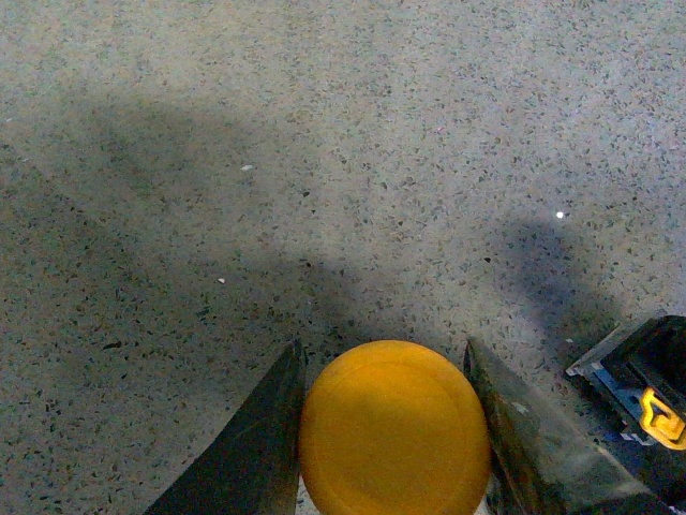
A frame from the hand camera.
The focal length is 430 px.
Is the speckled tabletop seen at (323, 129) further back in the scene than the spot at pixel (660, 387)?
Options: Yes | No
Yes
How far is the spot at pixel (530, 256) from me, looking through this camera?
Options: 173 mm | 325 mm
173 mm
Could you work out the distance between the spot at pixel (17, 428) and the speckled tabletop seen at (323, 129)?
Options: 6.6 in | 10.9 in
6.6 in
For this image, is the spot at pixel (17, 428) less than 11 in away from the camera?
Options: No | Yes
Yes
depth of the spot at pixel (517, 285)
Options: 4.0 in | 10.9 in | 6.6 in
6.6 in
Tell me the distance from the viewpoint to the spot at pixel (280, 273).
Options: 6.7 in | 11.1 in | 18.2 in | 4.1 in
6.7 in
